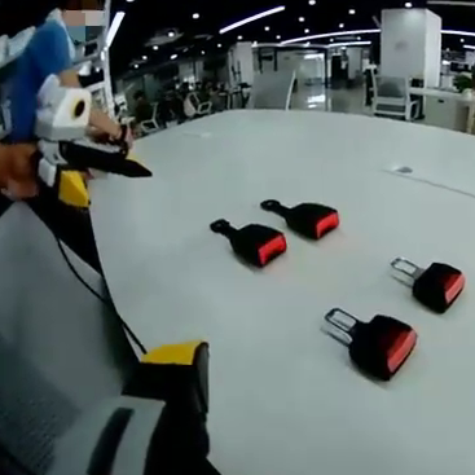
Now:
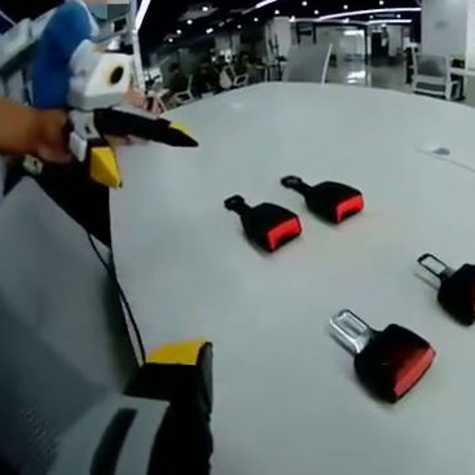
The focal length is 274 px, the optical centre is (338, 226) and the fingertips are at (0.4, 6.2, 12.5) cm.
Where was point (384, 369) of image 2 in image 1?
[375, 350]
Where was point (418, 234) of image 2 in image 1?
[389, 243]
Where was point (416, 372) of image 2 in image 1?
[403, 351]
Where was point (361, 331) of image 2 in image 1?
[352, 325]
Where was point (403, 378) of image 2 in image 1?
[393, 356]
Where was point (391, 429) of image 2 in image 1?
[384, 404]
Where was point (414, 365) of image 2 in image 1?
[402, 346]
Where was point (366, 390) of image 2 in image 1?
[361, 372]
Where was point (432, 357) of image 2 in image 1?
[415, 339]
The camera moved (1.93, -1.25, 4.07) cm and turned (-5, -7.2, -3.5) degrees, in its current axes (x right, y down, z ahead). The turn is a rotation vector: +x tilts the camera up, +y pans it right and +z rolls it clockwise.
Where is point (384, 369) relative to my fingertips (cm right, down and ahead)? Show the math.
Match in image 1: (375, 350)
Lens distortion: too large to triangulate
Depth by eye ≈ 17.2 cm
Right of the camera ≈ 3.3 cm
Down from the camera ≈ 10.0 cm
From the fingertips = (right, down, depth) - fingertips = (3.3, 10.0, 17.2) - (0.4, 6.2, 12.5) = (2.9, 3.8, 4.7) cm
Between the fingers? no
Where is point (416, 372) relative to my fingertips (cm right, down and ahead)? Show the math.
Match in image 1: (403, 351)
Lens distortion: too large to triangulate
Depth by eye ≈ 17.0 cm
Right of the camera ≈ 5.6 cm
Down from the camera ≈ 10.4 cm
From the fingertips = (right, down, depth) - fingertips = (5.6, 10.4, 17.0) - (0.4, 6.2, 12.5) = (5.2, 4.2, 4.5) cm
Between the fingers? no
